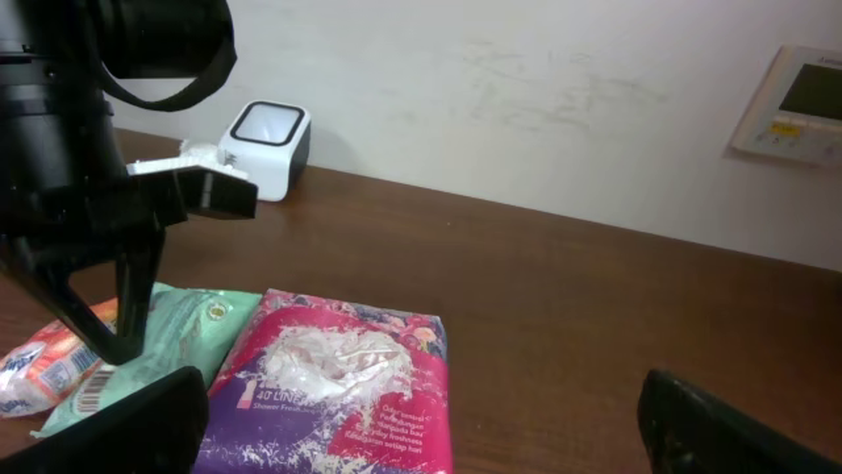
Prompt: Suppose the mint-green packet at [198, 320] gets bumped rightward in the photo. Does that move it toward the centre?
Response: yes

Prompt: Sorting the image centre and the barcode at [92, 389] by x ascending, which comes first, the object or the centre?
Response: the object

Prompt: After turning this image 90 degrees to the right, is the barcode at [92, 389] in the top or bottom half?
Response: top

